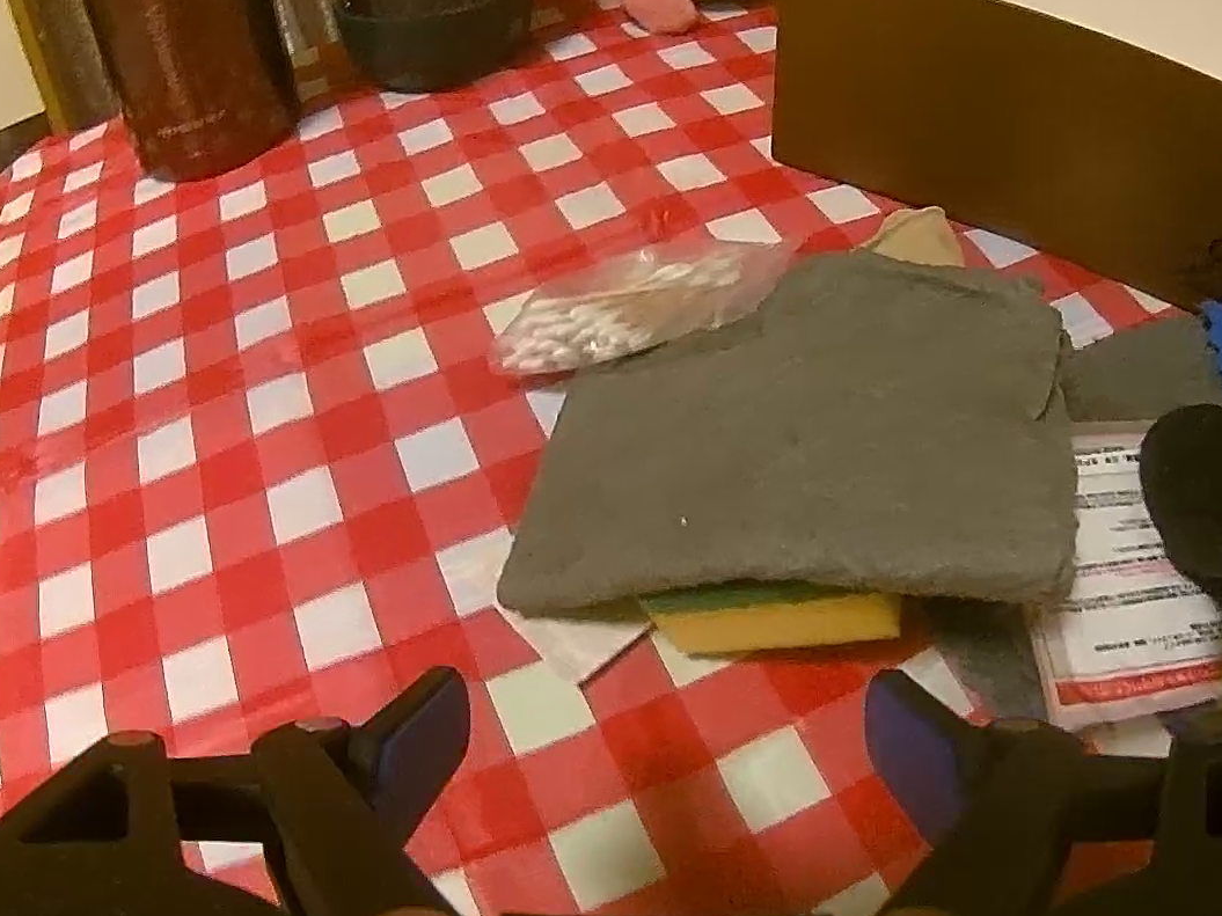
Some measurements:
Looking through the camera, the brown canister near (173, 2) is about 34.5 centimeters away.
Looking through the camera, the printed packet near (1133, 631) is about 21.8 centimeters away.
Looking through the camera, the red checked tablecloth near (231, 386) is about 31.4 centimeters away.
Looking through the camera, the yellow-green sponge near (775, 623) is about 22.5 centimeters away.
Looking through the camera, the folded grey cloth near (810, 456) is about 22.2 centimeters away.
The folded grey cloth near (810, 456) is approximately 15.6 centimeters in width.
